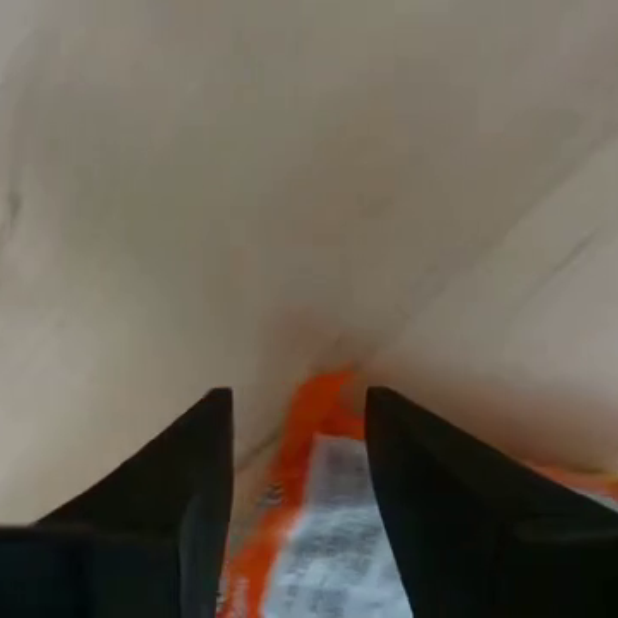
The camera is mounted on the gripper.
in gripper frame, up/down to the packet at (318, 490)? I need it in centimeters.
down by 2.3
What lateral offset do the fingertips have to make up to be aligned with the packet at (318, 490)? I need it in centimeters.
right by 0.3
